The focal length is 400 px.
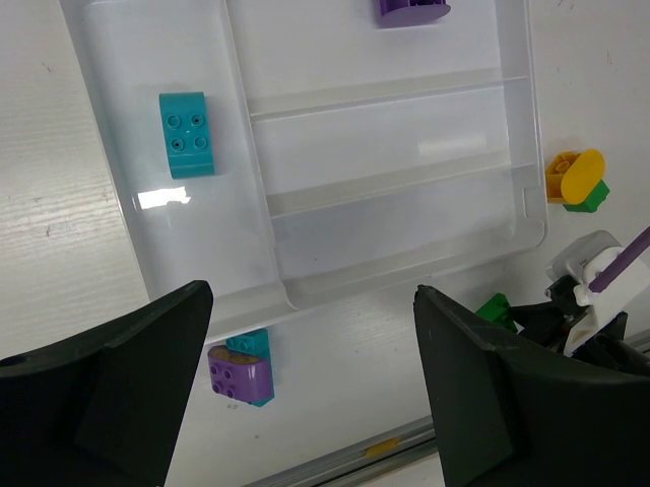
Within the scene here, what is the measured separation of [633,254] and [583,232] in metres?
0.235

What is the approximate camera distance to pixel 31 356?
0.079 m

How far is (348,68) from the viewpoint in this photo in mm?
349

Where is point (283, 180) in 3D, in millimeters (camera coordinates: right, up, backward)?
(-36, 58, -346)

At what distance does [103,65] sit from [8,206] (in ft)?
0.415

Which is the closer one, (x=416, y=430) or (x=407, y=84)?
(x=407, y=84)

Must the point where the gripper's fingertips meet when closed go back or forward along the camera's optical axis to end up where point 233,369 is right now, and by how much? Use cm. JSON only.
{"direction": "forward", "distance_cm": 16.5}

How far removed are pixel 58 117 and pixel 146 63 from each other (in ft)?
0.252

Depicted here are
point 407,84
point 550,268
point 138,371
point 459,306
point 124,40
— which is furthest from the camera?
point 407,84

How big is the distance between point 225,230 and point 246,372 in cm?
11.8

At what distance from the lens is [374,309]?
1.284 feet

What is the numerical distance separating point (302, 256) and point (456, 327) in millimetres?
265

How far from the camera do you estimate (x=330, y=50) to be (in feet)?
1.122

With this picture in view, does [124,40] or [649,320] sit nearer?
[124,40]

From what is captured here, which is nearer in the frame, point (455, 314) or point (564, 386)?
point (564, 386)

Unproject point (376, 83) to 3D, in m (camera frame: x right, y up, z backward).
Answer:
(0.046, 0.147, -0.357)

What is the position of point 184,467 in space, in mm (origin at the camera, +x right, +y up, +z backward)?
(-128, -200, -359)

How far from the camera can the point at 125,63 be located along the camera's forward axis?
11.84 inches

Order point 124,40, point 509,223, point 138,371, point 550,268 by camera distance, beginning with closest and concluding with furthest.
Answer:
point 138,371 → point 550,268 → point 124,40 → point 509,223

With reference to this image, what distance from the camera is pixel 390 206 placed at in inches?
14.88

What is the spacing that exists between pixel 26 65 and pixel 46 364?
30.9 centimetres

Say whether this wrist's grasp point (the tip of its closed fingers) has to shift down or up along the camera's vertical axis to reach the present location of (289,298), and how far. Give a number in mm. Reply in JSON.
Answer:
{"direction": "down", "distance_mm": 28}

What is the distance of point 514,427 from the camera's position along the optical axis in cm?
7.0

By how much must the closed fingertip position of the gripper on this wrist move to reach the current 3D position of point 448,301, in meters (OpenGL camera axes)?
(0.044, 0.000, 0.027)

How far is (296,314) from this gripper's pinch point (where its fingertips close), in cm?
18.1

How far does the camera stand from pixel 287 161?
0.345 meters

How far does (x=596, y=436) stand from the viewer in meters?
0.053
